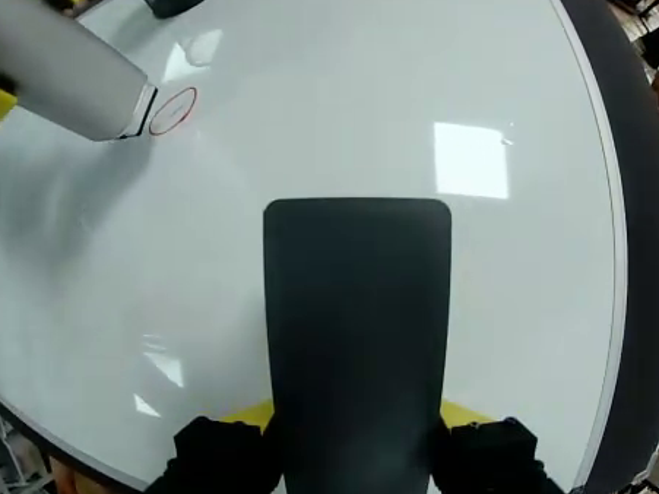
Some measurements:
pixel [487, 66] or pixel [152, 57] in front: pixel [487, 66]
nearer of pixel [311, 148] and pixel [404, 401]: pixel [404, 401]
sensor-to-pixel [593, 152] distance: 16.5 cm
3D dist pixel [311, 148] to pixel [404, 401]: 15.2 cm
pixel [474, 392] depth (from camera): 15.9 cm
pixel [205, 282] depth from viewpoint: 18.2 cm
